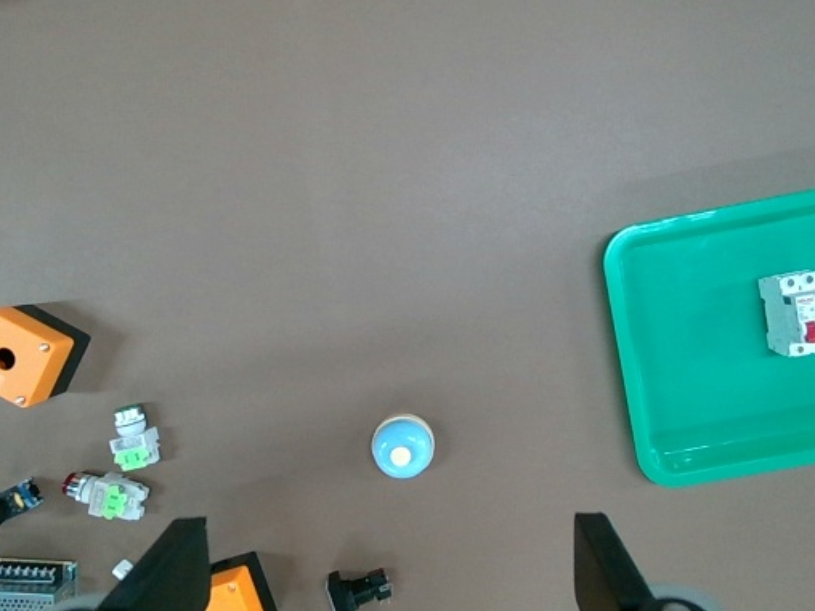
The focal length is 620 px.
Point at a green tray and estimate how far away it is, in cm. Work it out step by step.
Location: (722, 409)
Endpoints: (768, 199), (814, 462)
Span in the image = sqrt((814 - 768)^2 + (462 - 199)^2) = 267 px
Physical span ≈ 26.3 cm
Distance = focal length * physical span / span in the image = 620 * 26.3 / 267 = 61.1 cm
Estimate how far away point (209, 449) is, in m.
0.660
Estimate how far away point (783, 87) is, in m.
0.604
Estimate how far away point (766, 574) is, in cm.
64.4
